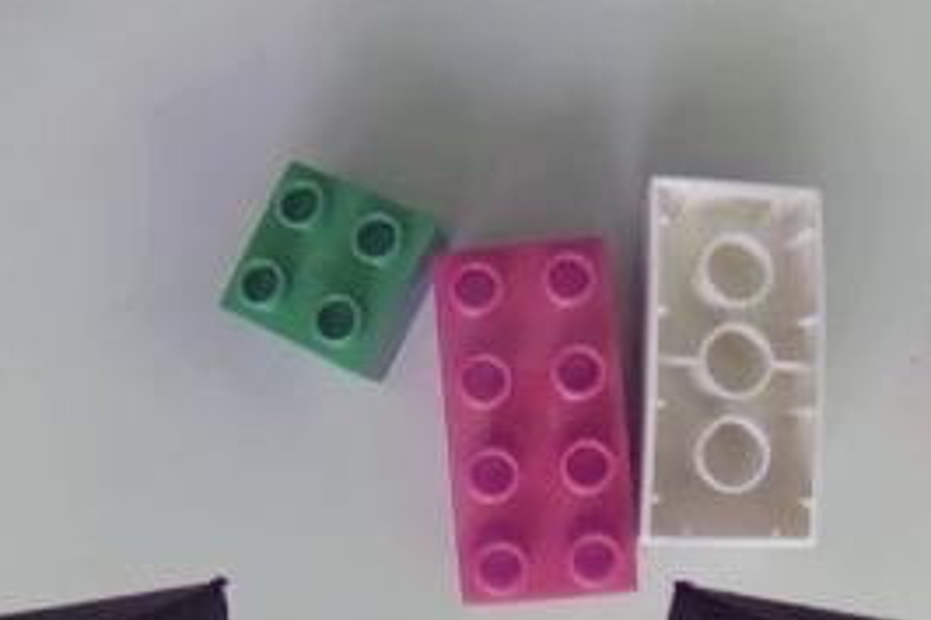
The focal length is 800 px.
<question>Need to know how long the large pink brick near column 526, row 295 is before moving on. Use a full sentence.</question>
<answer>Tip to tip, the large pink brick near column 526, row 295 measures about 6.2cm.</answer>
<question>In the real world, how wide is the large pink brick near column 526, row 295? Use a full sentence.</question>
<answer>The breadth of the large pink brick near column 526, row 295 is about 3.1cm.</answer>
<question>Quick check: how far is the large pink brick near column 526, row 295 from the lime-green brick near column 330, row 278? Use a full sentence.</question>
<answer>distance from the large pink brick near column 526, row 295 to the lime-green brick near column 330, row 278 is roughly 3.5cm</answer>
